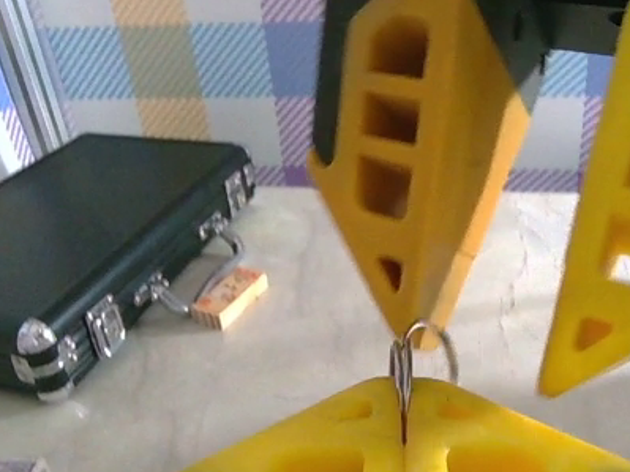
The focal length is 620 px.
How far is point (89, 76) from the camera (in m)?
0.738
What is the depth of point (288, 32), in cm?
68.3
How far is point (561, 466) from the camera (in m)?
0.066
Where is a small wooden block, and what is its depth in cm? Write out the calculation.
Position in the image: (220, 307)
Endpoints: (202, 323), (258, 269)
Size in pixels = √((258 − 202)² + (323 − 269)²) = 78 px
True size ≈ 6.3 cm
Depth = focal length × true size / size in pixels = 620 × 6.3 / 78 = 50.1 cm
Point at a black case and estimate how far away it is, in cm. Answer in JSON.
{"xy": [26, 286], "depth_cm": 42.1}
